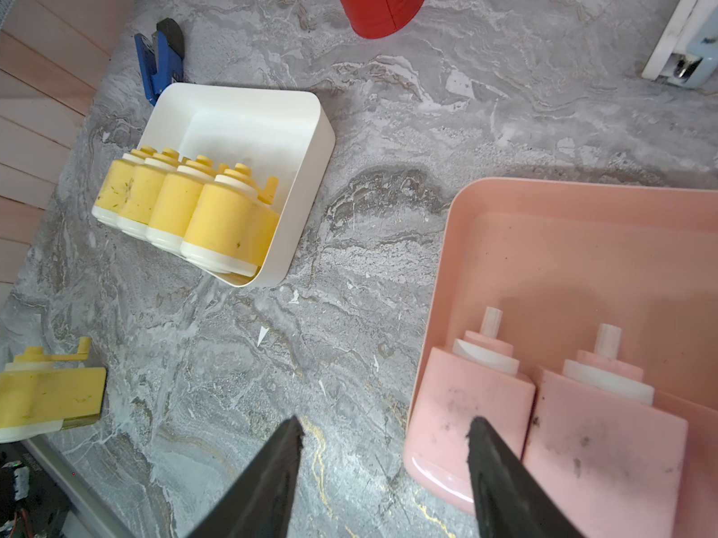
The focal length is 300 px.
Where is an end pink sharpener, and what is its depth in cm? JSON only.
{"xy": [473, 383], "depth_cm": 14.7}
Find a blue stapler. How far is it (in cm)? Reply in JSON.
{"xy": [162, 71], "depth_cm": 43.0}
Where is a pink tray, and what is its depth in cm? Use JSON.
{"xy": [706, 270], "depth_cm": 18.6}
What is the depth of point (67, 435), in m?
0.376
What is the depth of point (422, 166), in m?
0.275
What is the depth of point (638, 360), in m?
0.188
